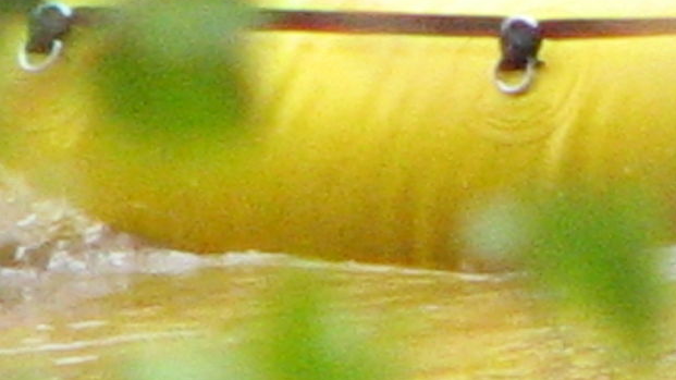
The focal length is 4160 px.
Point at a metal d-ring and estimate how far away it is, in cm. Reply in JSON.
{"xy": [517, 54], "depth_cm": 482.4}
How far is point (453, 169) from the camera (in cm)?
481.8
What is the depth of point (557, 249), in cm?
209.6
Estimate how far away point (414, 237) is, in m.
4.799
